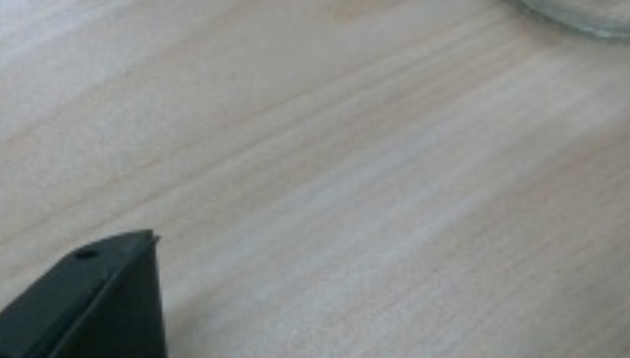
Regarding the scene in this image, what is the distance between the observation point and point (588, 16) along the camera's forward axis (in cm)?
17.3

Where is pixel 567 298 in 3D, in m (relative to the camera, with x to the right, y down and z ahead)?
(0.054, 0.026, 0.138)

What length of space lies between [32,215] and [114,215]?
0.018 metres

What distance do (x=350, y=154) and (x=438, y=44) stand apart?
4.3 cm

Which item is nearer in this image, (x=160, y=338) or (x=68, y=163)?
(x=160, y=338)

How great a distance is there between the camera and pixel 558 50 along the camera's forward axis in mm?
176

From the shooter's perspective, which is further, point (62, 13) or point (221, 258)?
point (62, 13)

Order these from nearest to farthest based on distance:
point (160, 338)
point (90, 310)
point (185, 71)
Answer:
point (90, 310)
point (160, 338)
point (185, 71)

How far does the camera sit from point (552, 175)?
0.155m

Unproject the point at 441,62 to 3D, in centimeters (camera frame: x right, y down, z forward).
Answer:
(3.4, -3.0, 17.4)

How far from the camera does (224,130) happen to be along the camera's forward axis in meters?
0.165

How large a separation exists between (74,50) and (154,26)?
2.1cm

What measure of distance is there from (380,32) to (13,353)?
0.445ft

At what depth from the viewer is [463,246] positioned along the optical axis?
5.74 inches

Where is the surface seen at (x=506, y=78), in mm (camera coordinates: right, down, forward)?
(50, -26, 171)

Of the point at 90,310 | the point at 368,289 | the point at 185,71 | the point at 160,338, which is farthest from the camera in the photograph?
the point at 185,71

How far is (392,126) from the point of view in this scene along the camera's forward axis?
0.164 metres

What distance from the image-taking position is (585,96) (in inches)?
6.57

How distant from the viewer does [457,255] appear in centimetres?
14.5

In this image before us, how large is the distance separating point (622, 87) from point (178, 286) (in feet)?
0.397

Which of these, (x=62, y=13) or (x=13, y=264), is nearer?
(x=13, y=264)

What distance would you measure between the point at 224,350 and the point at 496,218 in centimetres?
6.7

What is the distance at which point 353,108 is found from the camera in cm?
16.7
